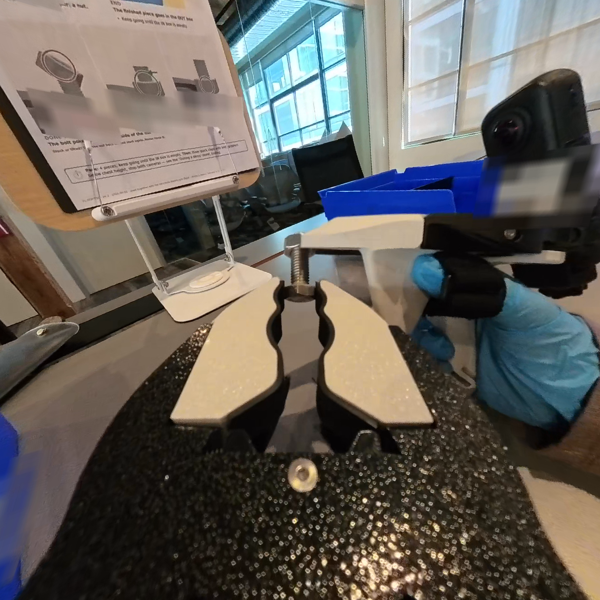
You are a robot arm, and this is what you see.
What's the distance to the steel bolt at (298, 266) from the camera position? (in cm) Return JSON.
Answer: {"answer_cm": 13.0}
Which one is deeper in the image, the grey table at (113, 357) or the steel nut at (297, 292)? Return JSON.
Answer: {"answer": "grey table"}
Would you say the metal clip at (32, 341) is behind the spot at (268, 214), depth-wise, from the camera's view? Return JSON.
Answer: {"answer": false}
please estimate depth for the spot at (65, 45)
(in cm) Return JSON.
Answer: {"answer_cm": 28.4}
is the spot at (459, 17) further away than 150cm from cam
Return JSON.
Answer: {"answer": true}
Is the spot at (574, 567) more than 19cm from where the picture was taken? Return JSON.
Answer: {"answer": false}
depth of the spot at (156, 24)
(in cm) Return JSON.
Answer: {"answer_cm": 33.3}
